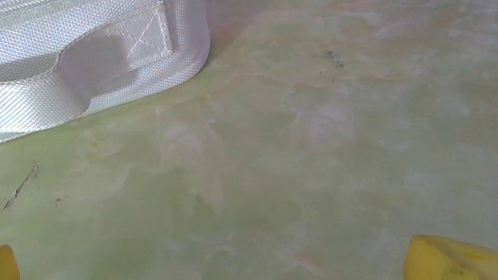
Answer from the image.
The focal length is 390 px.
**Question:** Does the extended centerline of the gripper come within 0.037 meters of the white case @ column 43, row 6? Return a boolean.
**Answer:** false

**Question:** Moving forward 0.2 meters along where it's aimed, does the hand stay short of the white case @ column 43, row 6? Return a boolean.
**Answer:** false

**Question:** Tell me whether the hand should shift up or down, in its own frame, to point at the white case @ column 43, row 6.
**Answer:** up

